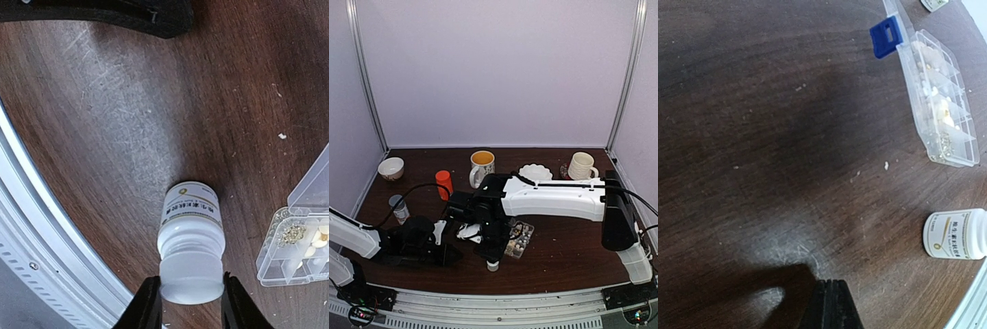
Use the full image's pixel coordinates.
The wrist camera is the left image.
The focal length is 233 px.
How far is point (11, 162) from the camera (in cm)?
13.5
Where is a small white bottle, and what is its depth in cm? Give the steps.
Location: (191, 226)
Endpoints: (157, 243), (226, 243)
Span in pixels = 226 - 157 = 69 px
True span ~ 3.2 cm
Depth = focal length * true span / span in pixels = 233 * 3.2 / 69 = 10.8 cm
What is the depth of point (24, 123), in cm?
12.3
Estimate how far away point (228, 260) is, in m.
0.168
